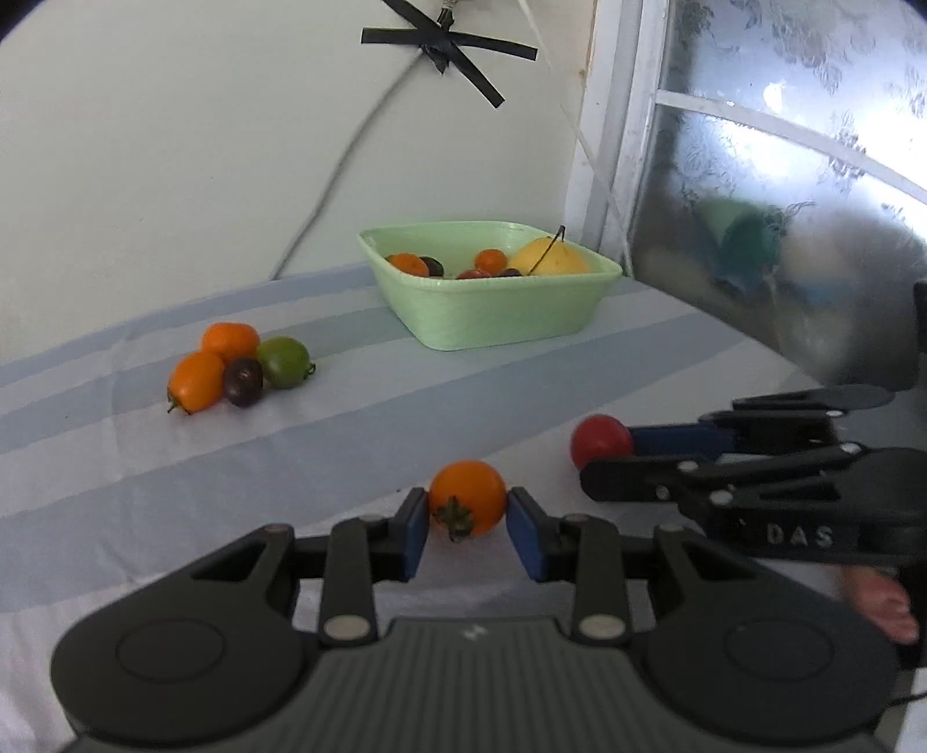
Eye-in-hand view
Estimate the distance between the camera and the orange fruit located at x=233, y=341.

roughly 218 mm

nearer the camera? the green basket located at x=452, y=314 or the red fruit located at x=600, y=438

the red fruit

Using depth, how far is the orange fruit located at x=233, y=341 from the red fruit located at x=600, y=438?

roughly 201 mm

